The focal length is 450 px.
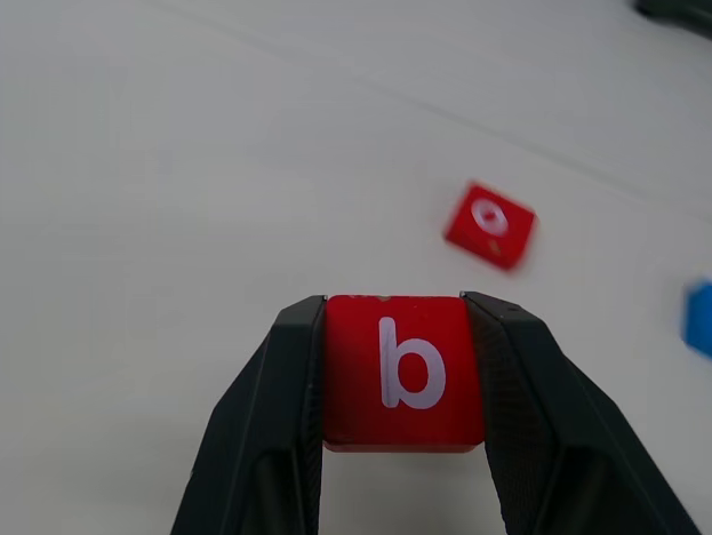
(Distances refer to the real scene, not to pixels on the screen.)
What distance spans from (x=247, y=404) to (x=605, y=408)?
5.2 cm

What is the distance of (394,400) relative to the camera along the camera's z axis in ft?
0.282

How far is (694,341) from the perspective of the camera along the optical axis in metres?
0.181

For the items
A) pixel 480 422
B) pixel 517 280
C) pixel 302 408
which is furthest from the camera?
pixel 517 280

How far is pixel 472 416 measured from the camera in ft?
0.282

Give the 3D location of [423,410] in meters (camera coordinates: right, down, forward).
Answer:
(0.013, 0.027, 0.086)

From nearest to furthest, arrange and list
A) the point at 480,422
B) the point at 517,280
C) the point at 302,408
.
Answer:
the point at 302,408
the point at 480,422
the point at 517,280

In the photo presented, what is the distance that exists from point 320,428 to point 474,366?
0.107 feet

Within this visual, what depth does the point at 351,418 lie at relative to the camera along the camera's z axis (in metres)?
0.085

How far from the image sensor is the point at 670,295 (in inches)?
7.63

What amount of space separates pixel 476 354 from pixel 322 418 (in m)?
0.032

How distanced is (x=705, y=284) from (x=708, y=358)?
3.7 centimetres

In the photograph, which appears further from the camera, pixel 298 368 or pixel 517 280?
pixel 517 280

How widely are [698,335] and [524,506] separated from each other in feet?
0.520

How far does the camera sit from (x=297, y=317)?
8.4 centimetres

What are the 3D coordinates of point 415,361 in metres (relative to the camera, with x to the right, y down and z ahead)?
(0.012, 0.018, 0.089)

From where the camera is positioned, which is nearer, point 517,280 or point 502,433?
point 502,433

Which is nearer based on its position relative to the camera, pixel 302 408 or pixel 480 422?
pixel 302 408

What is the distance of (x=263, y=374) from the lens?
67mm

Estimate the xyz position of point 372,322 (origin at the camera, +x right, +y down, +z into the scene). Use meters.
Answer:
(0.003, 0.011, 0.092)

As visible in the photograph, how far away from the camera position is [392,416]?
0.280ft

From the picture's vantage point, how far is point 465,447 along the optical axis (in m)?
0.087

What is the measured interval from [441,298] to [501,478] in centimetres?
3.6
